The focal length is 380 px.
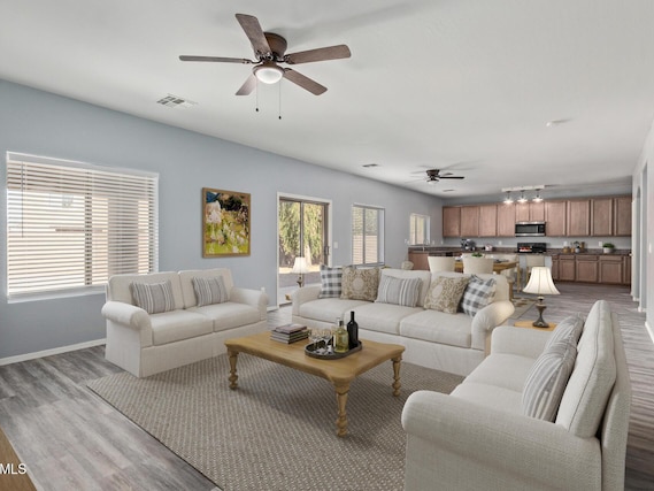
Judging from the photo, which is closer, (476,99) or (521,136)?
(476,99)

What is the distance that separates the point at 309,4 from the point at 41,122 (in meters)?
3.16

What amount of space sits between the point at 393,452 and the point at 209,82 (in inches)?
135

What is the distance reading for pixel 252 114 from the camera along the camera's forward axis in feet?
14.7

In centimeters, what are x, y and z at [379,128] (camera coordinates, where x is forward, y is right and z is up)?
(507, 70, 156)

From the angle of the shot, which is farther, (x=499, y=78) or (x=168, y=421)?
(x=499, y=78)

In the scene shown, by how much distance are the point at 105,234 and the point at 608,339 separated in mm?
4714

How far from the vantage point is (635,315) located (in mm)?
6195

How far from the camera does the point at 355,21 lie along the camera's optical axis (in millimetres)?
2633

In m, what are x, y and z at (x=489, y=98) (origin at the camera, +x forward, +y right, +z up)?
(4.03, 1.69, 1.54)

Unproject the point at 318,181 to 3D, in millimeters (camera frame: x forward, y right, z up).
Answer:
(7433, -166, 1264)

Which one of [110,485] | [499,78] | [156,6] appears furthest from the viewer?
[499,78]

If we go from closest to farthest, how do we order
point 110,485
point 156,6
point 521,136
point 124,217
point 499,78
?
point 110,485, point 156,6, point 499,78, point 124,217, point 521,136

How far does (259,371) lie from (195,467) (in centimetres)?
142

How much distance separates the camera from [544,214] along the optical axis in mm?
10943

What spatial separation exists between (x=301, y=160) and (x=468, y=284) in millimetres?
4058

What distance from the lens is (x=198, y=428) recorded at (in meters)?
2.44

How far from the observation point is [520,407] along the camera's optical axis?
6.09 ft

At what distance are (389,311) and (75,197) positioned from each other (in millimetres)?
3687

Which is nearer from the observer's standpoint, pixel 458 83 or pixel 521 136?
pixel 458 83

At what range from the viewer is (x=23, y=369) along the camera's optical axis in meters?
3.44

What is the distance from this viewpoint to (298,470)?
6.67ft

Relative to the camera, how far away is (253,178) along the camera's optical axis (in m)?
6.07
